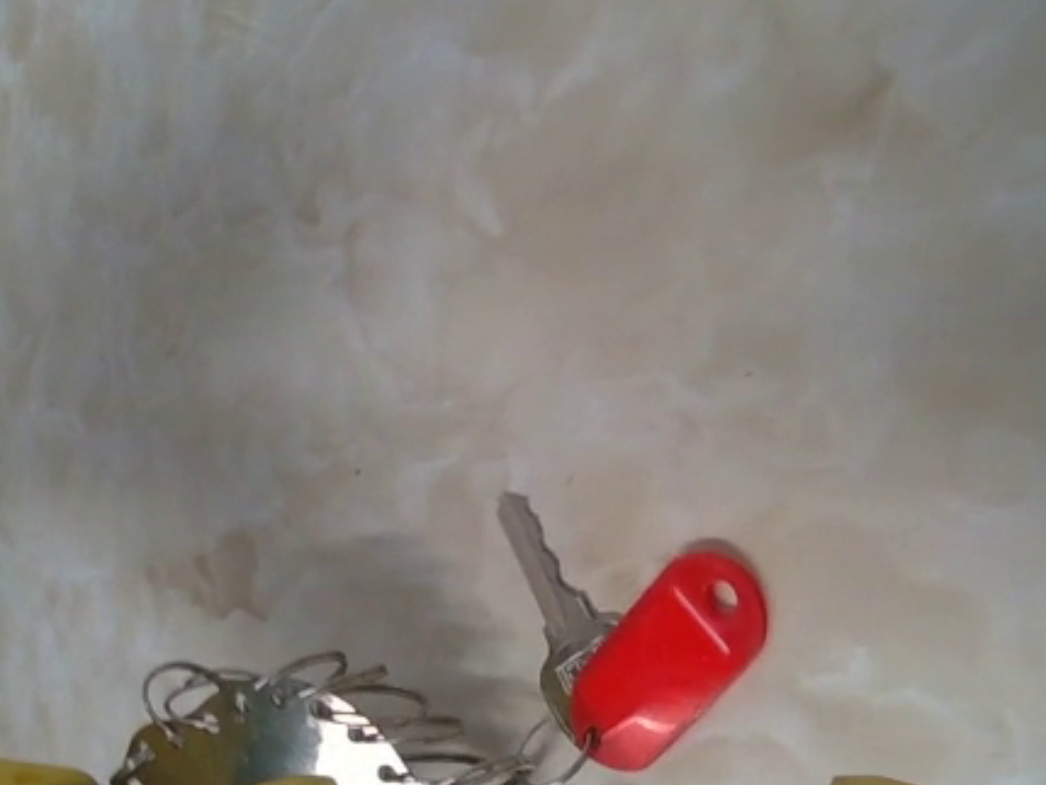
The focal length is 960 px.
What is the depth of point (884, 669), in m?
0.145
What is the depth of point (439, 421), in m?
0.215
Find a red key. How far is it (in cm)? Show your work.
Position in the image: (694, 628)
Endpoints: (624, 620), (712, 703)
Size in pixels = √((712 − 624)² + (703 − 620)²) = 121 px
Real size ≈ 2.1 cm
Depth = focal length × real size / size in pixels = 960 × 2.1 / 121 = 16.7 cm
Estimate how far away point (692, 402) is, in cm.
16.8
